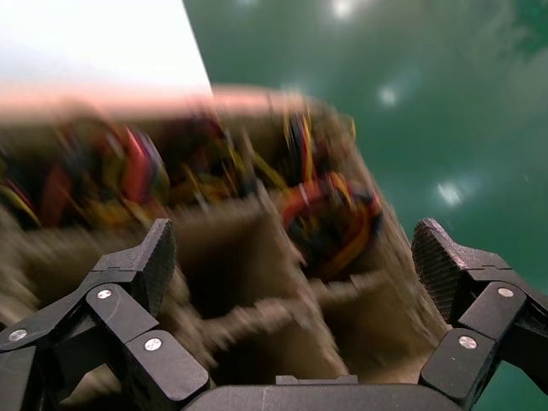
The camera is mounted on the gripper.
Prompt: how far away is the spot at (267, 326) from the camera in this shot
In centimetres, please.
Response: 26.7 centimeters.

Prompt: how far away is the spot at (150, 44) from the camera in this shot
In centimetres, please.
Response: 68.0 centimeters.

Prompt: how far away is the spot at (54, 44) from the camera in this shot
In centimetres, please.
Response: 59.7 centimeters.

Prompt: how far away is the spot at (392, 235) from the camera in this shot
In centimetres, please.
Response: 34.3 centimeters.

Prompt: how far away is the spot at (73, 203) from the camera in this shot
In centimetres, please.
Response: 25.2 centimeters.

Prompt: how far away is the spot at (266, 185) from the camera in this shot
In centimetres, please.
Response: 34.6 centimeters.

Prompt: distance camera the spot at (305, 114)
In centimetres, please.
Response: 35.8 centimeters.

